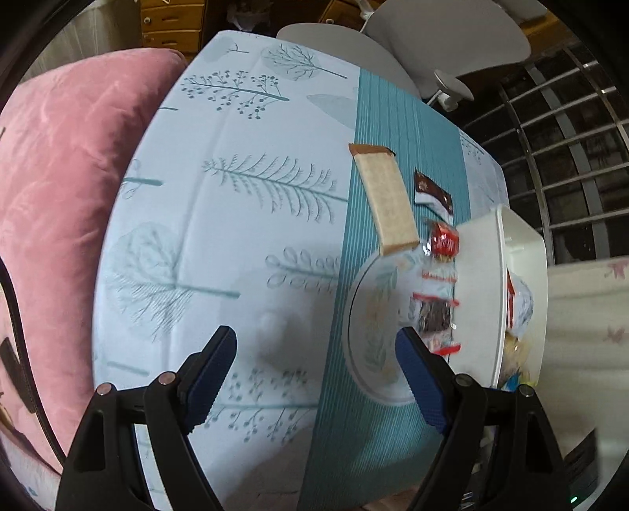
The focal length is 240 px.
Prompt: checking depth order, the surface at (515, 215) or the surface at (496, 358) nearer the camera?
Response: surface at (496, 358)

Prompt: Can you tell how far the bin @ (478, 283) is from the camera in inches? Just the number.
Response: 10

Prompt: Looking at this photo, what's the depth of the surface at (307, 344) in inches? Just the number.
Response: 8

